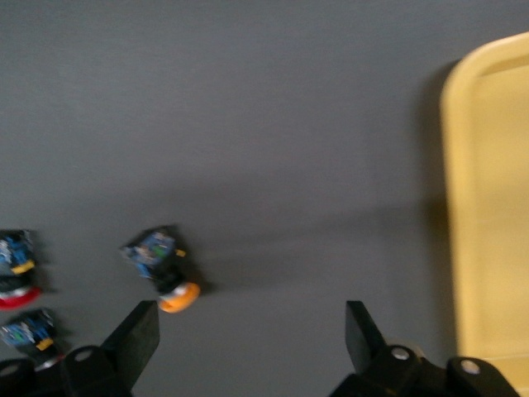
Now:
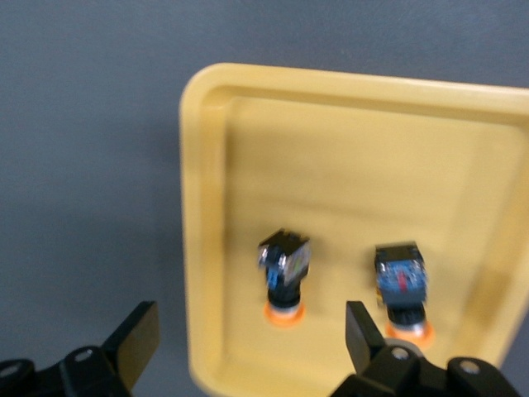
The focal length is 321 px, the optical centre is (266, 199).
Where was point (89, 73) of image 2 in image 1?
[293, 112]
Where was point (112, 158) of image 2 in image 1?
[328, 191]
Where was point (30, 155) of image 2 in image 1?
[225, 224]
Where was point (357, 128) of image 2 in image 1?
out of view
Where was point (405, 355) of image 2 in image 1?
on the gripper
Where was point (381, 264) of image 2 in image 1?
out of view
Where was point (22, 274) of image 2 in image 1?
[223, 357]
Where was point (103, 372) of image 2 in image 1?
on the gripper
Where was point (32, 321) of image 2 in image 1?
out of view
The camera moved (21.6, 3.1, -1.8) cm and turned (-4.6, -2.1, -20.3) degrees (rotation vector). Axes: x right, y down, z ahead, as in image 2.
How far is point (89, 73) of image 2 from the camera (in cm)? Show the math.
Same point in image 1: (293, 112)
Lens distortion: small
With the camera's turn undone = (293, 112) rotated by (4.6, 2.1, 20.3) degrees = (339, 101)
Parallax in x = 339 − 89 = 250 px
Pixels from centre = 339 − 266 = 73 px
Depth = (focal length × move right − pixels from centre × move ahead) ÷ parallax = (321 × 21.6 − 73 × (-1.8)) ÷ 250 = (6933.6 − (-131.4)) ÷ 250 = 7065 ÷ 250 = 28.3 cm
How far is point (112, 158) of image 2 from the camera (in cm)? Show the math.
Same point in image 1: (328, 191)
Lens distortion: small
With the camera's turn undone = (328, 191) rotated by (4.6, 2.1, 20.3) degrees = (344, 190)
Parallax in x = 344 − 112 = 232 px
Pixels from centre = 344 − 266 = 78 px
Depth = (focal length × move right − pixels from centre × move ahead) ÷ parallax = (321 × 21.6 − 78 × (-1.8)) ÷ 232 = (6933.6 − (-140.4)) ÷ 232 = 7074 ÷ 232 = 30.5 cm
